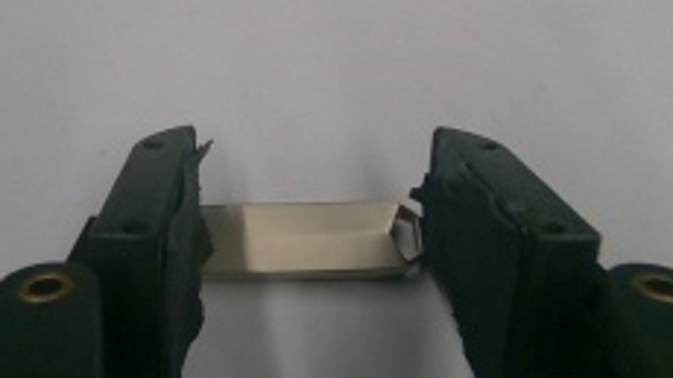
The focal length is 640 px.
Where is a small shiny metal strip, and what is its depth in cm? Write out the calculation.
Position in the image: (305, 238)
Edge pixels: (212, 241), (416, 241)
Size in pixels = 416 − 212 = 204 px
Physical size ≈ 3.0 cm
Depth = focal length × physical size ÷ size in pixels = 640 × 3.0 ÷ 204 = 9.4 cm
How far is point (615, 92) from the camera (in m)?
0.129
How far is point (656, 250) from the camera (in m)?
0.112
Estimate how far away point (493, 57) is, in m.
0.133
